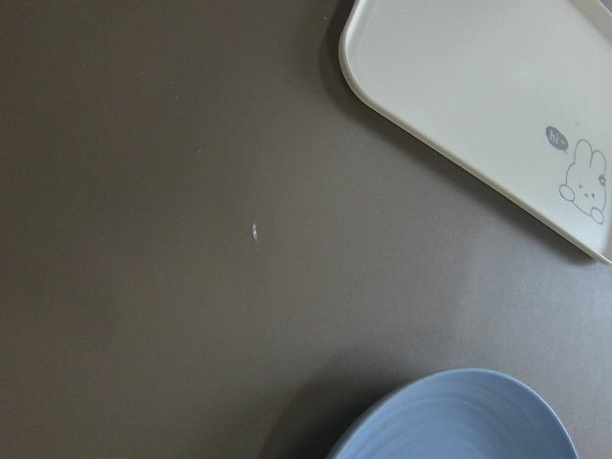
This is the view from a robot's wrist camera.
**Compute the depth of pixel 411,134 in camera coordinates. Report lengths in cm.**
It's 29.0 centimeters away.

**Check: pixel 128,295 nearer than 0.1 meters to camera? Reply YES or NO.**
NO

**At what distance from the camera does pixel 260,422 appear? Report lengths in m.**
Its depth is about 0.232 meters.

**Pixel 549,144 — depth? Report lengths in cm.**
35.5 centimeters from the camera.

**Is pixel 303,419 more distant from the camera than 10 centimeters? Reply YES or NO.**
YES

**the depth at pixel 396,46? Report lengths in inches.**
Approximately 11.7 inches.

